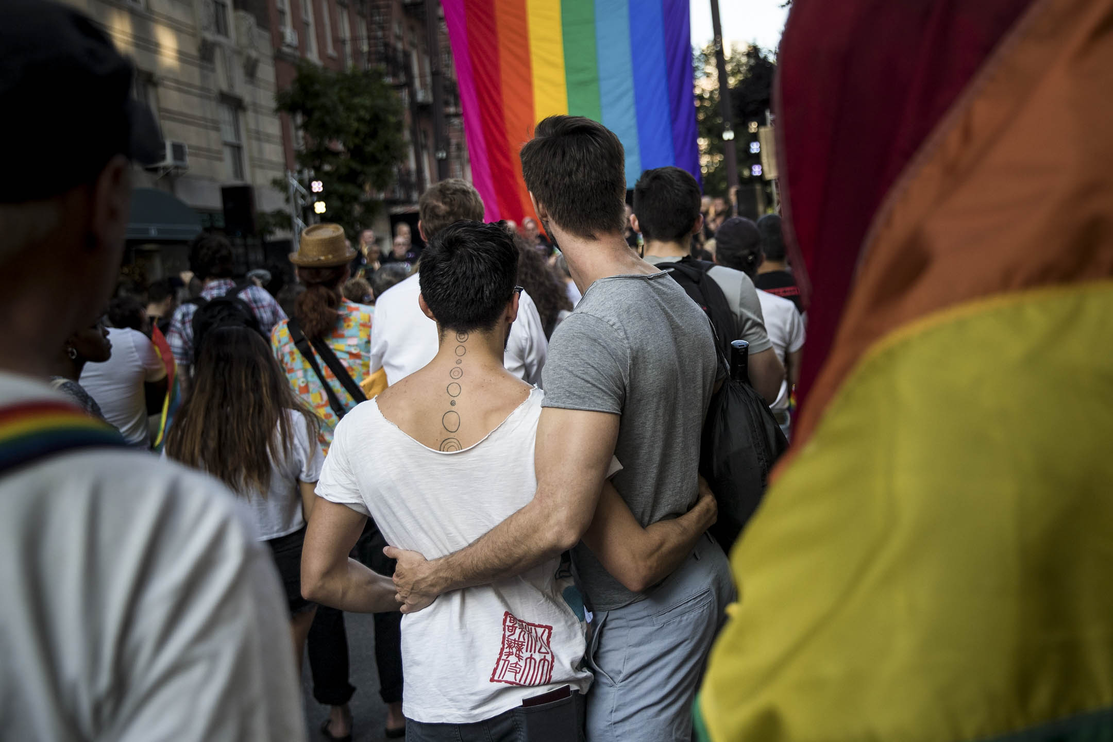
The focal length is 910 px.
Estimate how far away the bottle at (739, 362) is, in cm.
275.8
